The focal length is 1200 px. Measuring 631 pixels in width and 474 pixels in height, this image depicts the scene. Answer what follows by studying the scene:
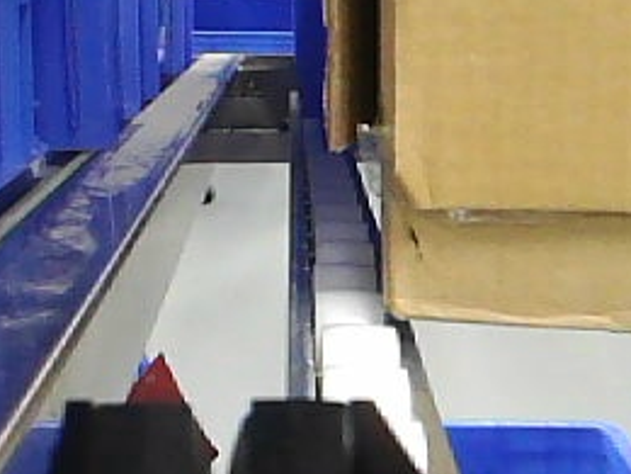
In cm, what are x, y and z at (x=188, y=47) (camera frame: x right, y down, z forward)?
(-10.5, -15.7, 98.0)

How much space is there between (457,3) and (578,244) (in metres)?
0.080

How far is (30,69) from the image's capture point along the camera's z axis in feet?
2.002

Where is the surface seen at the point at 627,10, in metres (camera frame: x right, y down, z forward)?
(0.084, -0.061, 0.328)

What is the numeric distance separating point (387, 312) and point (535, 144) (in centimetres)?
7.1

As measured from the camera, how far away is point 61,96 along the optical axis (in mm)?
649

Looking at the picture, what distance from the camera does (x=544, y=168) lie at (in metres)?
0.343

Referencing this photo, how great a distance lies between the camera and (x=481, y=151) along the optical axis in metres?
0.343

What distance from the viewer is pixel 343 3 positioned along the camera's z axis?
379 millimetres

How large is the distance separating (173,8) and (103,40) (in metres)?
0.229

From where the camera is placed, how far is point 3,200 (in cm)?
54.1

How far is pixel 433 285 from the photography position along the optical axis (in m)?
0.363

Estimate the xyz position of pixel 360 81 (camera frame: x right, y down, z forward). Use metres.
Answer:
(0.015, -0.051, 0.394)

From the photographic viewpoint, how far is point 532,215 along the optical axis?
13.94 inches

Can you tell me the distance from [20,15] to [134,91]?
11.9cm

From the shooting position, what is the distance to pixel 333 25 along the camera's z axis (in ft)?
1.278
